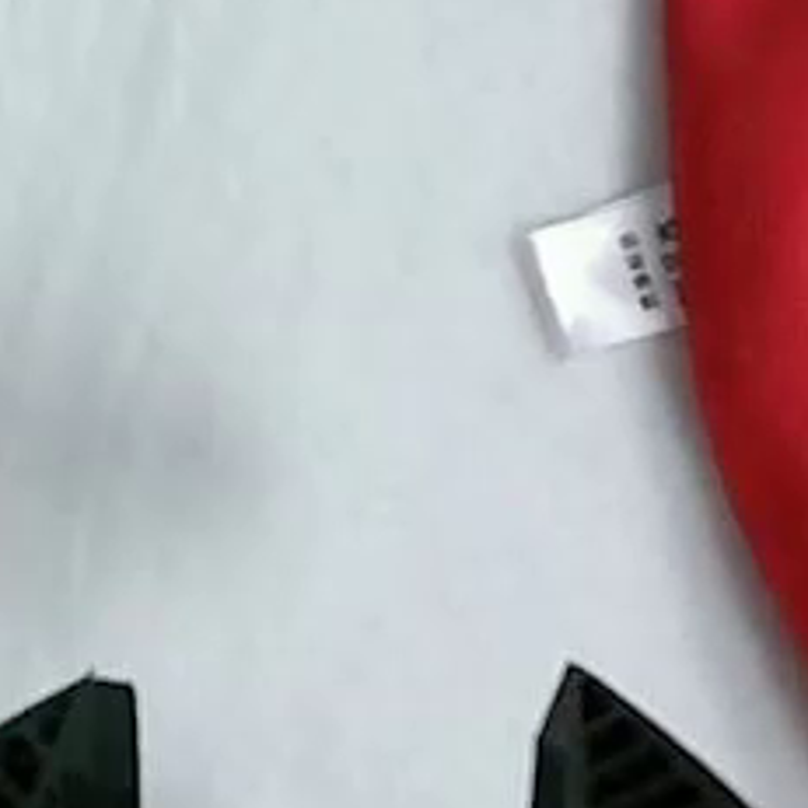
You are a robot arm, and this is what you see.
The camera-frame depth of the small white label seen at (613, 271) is 17.8 cm.
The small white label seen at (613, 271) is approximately 1.7 cm in width.
